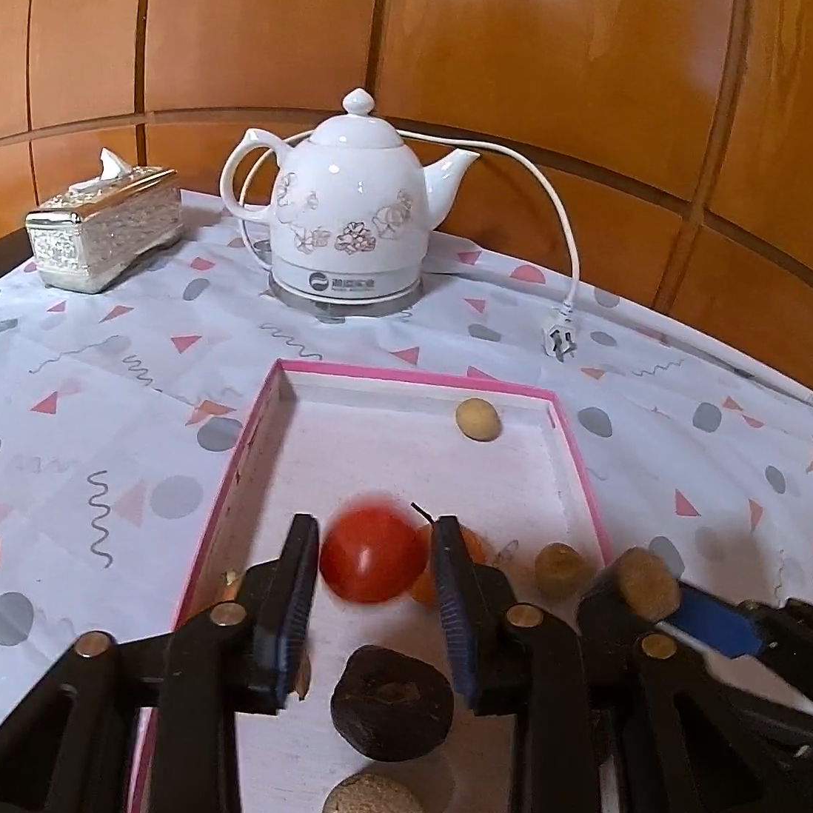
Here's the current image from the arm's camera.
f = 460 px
Which is farther from the spot the photo was taken from, the red tomato seen at (374, 554) or the glazed white kettle?

the glazed white kettle

Taking depth into account, what's the distance between the glazed white kettle seen at (353, 210) and the embossed silver tissue box seen at (98, 226)? A rough figure will do.

27 centimetres

1.4 centimetres: is the red tomato seen at (374, 554) wider than that? True or false?

true

